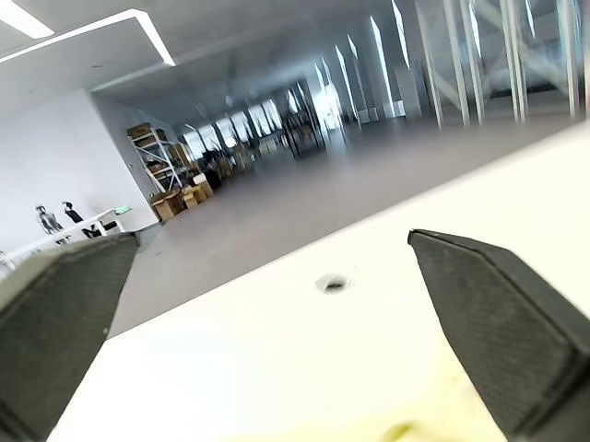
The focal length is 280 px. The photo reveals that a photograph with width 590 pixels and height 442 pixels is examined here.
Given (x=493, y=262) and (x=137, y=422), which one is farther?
(x=137, y=422)

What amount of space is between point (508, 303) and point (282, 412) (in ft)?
0.900

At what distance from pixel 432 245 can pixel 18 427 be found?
0.103 metres

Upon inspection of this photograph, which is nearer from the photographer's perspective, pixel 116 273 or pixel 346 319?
pixel 116 273

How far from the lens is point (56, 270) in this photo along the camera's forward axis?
60mm

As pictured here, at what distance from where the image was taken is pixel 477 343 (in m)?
0.066

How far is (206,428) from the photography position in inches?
11.28

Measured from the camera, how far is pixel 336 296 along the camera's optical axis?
0.394 metres

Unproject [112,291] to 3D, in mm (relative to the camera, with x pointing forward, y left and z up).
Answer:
(82, 53, -17)

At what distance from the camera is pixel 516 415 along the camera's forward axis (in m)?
0.054

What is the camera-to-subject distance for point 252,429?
0.268m

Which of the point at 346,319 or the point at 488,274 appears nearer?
the point at 488,274

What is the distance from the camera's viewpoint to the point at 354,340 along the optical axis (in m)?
0.317

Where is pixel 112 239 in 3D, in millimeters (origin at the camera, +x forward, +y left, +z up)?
(83, 54, -2)

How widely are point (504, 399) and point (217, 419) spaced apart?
0.308 meters

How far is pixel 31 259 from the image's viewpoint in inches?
2.48

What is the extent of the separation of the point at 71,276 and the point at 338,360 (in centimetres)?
28.5
